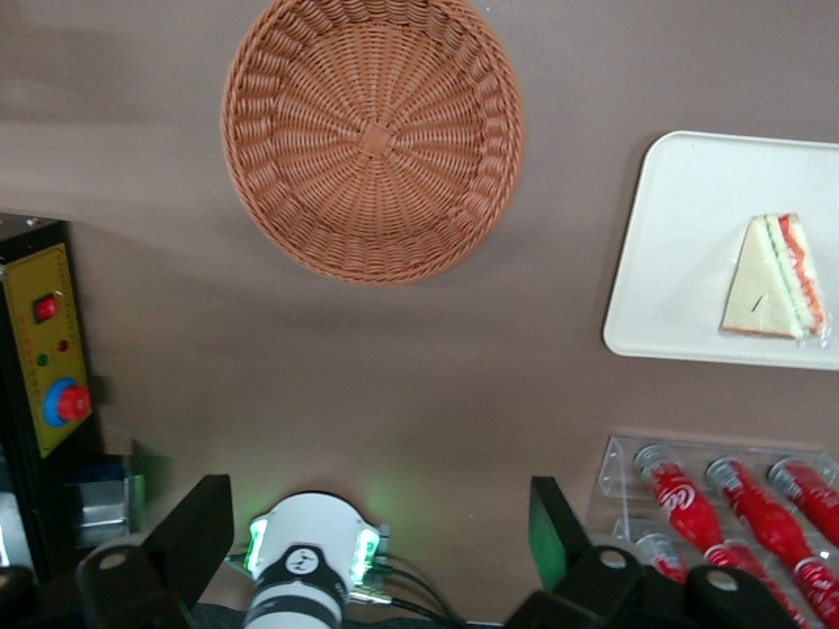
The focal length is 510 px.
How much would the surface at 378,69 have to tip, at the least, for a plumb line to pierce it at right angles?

2 degrees.

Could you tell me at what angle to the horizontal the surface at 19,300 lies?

88 degrees.

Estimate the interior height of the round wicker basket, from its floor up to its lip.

0.047 m.

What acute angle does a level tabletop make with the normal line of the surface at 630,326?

89 degrees.

